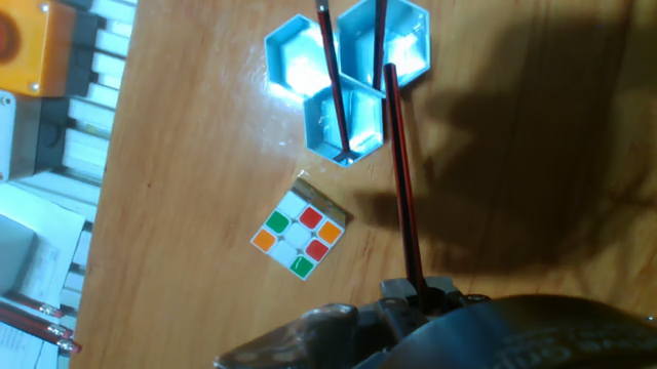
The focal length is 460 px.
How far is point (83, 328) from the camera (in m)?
0.454
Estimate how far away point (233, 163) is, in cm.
41.7
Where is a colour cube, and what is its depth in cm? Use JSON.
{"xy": [302, 230], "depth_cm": 36.8}
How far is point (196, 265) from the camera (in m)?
0.437
